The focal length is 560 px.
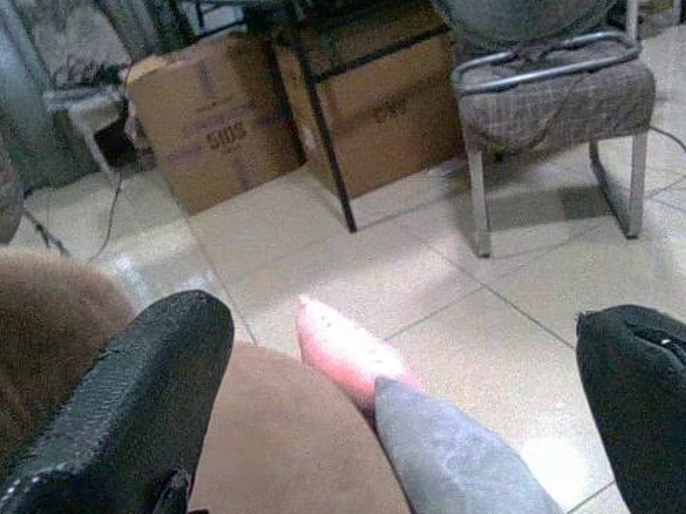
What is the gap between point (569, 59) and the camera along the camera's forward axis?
131.2cm

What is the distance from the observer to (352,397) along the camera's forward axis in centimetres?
74.1

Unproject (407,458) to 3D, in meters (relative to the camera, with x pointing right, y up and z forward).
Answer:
(0.070, -0.220, 0.604)

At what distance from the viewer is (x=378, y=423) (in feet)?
2.187

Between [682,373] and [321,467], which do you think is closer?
[682,373]

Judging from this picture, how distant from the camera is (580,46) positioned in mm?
1388

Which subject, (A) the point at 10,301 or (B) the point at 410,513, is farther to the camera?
(A) the point at 10,301

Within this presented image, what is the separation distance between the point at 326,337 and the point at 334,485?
28.4cm

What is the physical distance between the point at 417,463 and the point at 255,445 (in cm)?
18.5

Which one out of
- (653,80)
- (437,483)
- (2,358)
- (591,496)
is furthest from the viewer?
(653,80)

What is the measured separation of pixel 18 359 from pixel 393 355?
0.486 m

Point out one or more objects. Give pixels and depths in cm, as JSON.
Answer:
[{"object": "pink pillow", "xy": [347, 351], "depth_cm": 79.1}, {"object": "grey pillow", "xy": [477, 489], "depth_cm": 54.5}]

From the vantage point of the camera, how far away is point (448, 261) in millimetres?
1485

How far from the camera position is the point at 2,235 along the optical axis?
1407 millimetres

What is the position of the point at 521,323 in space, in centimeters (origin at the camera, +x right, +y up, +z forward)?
(39.4, -14.8, 123.1)

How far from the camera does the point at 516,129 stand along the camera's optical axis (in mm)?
1229

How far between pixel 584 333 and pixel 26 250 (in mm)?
818

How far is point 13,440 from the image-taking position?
0.719m
